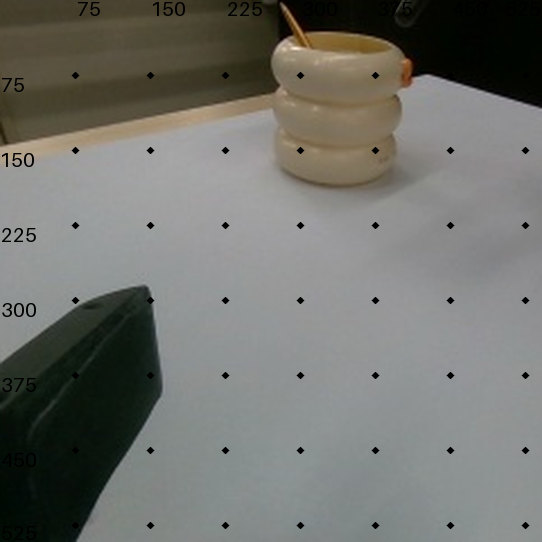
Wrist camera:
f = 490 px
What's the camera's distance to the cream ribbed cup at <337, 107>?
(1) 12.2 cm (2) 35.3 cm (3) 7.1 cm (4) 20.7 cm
(2)
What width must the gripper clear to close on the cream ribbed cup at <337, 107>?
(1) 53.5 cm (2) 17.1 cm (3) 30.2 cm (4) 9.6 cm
(4)
